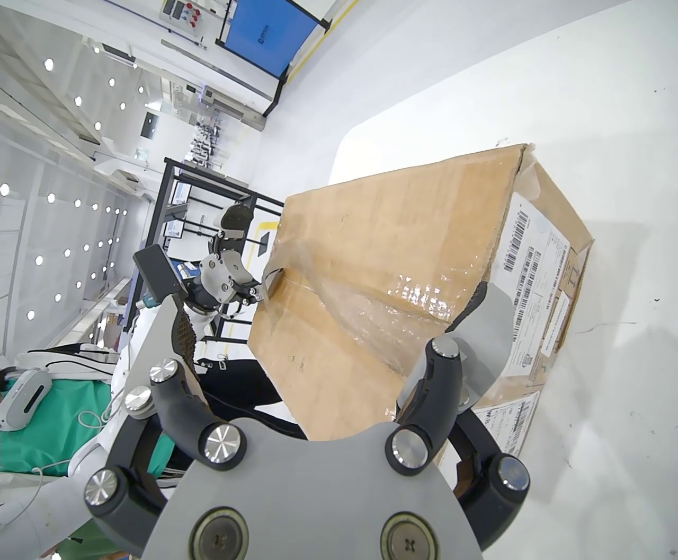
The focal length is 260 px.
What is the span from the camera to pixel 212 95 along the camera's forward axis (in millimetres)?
3931

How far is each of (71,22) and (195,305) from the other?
4.703 meters

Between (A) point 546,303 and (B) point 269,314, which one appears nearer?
(A) point 546,303

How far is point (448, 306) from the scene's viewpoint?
0.453 ft

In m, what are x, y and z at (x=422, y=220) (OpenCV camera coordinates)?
(0.065, -0.036, 0.163)

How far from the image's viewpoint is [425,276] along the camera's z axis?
0.506 ft

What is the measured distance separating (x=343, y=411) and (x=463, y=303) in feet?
0.396

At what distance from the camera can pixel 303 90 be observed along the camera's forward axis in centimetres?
309.6

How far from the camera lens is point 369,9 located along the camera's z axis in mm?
2076

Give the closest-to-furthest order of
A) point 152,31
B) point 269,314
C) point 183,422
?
point 183,422, point 269,314, point 152,31

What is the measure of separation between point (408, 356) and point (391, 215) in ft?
0.332

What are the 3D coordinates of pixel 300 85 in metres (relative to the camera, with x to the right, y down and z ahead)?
(-0.283, -2.512, 3.242)

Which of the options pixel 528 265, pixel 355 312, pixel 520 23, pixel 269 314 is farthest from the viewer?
pixel 520 23

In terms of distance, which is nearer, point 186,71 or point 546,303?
point 546,303

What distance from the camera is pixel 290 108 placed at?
3.412 m

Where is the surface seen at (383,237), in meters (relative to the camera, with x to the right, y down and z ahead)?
(0.046, -0.029, 0.194)

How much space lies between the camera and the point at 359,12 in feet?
7.278

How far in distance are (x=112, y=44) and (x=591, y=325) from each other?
5.154m

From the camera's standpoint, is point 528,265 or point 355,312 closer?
point 528,265

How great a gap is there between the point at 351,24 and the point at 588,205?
321.2 centimetres

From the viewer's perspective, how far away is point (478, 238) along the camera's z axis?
0.130 meters

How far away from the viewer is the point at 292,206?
1.181ft

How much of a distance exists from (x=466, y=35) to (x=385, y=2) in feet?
4.127
